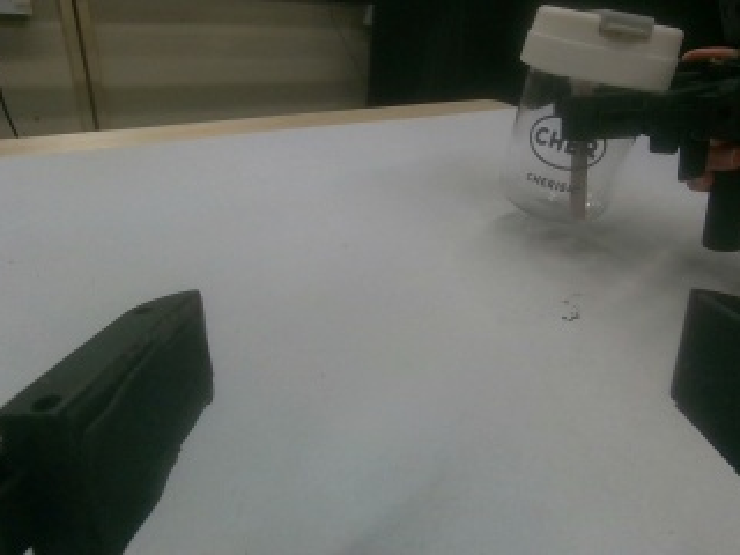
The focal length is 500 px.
**Question:** Let me know the depth of the jar. Measure in meters. Round it.
**Answer:** 0.29

**Question:** What distance is the white lid from the camera at? Measure in meters. Round it.
**Answer:** 0.25

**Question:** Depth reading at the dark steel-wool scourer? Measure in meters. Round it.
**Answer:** dark steel-wool scourer not found

**Question:** From the camera's point of view, is the point at (58, 239) or the point at (715, 415) farther away?
**Answer:** point at (58, 239)

